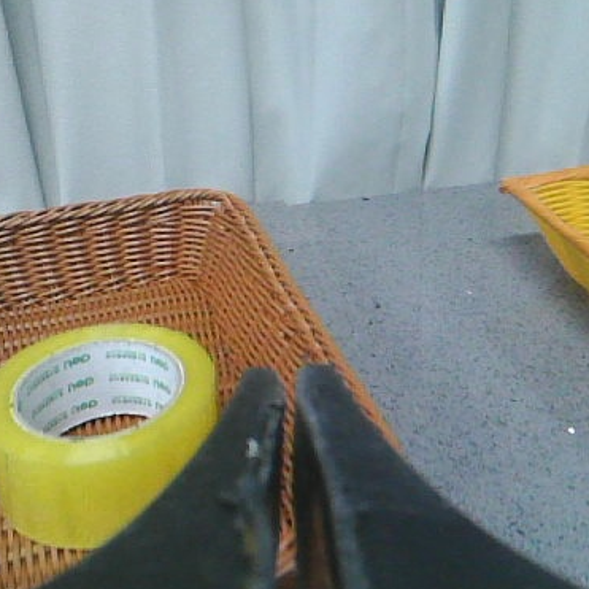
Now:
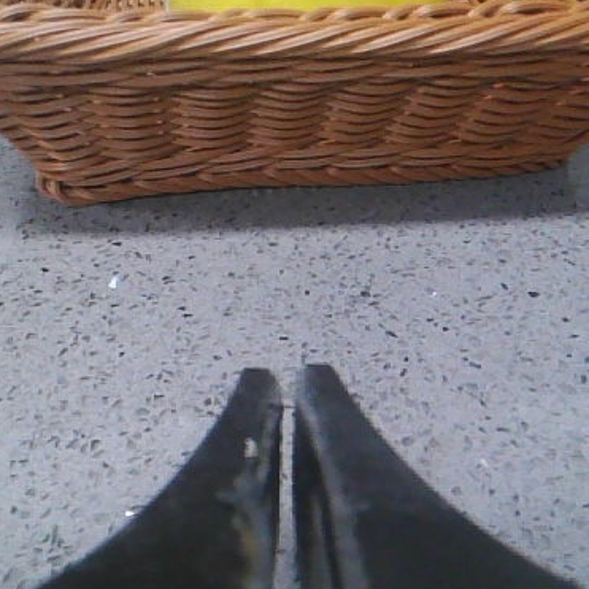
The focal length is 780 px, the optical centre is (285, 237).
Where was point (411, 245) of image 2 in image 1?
out of view
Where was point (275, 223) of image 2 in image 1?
out of view
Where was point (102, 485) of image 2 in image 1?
out of view
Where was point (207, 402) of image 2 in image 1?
out of view
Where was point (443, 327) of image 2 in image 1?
out of view
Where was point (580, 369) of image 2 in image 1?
out of view
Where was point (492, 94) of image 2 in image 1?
out of view
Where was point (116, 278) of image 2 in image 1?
out of view
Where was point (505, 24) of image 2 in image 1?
hidden
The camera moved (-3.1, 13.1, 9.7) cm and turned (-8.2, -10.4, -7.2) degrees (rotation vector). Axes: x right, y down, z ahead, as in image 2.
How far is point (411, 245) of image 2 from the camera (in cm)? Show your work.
Same point in image 1: out of view, so can't triangulate
Estimated depth ~ 22.9 cm
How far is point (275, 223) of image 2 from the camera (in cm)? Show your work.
Same point in image 1: out of view, so can't triangulate
Estimated depth ~ 23.9 cm
